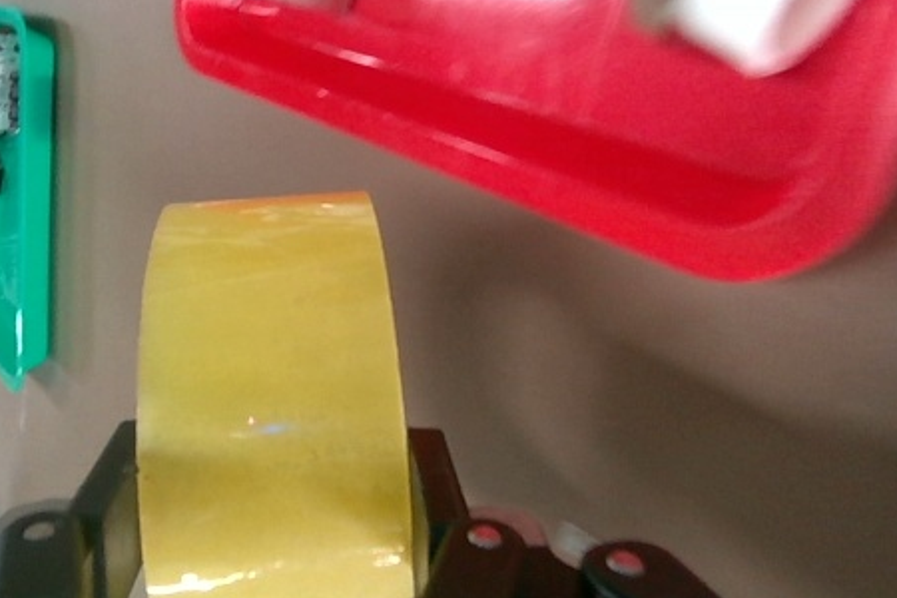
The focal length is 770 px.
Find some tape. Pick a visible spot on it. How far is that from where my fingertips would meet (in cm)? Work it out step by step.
Where the fingertips would meet: pixel (287, 467), depth ≈ 16.4 cm
Tape: pixel (274, 437), depth ≈ 14.0 cm
Ahead = object depth - fingertip depth = 14.0 - 16.4 = -2.4 cm
Right of the fingertips ≈ -0.1 cm
Down from the fingertips ≈ -1.4 cm
Distance = √(ahead² + right² + down²) = √((-2.4)² + (-0.1)² + (-1.4)²) = 2.8 cm
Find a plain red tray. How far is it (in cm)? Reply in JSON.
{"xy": [513, 74], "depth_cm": 26.9}
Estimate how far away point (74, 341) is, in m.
0.628
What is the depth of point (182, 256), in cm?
16.0
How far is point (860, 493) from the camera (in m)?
0.193
